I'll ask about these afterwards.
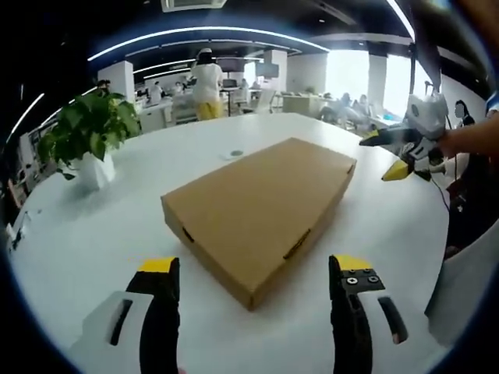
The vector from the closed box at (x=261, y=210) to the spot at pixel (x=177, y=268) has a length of 0.10 m.
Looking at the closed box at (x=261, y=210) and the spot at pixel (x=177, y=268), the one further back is the closed box at (x=261, y=210).
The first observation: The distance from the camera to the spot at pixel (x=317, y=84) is 4.47 m.
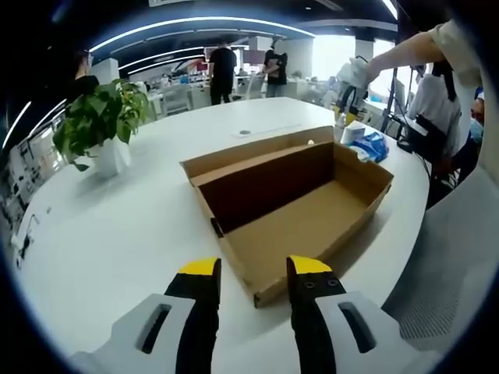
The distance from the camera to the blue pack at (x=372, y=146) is 0.42 m.
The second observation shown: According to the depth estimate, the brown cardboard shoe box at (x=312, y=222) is 0.26 m from the camera.
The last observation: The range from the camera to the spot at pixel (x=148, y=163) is 0.43 m.
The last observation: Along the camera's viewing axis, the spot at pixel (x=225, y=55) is 2.02 m out.
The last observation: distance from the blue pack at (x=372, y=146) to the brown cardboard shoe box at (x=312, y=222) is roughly 0.38 m
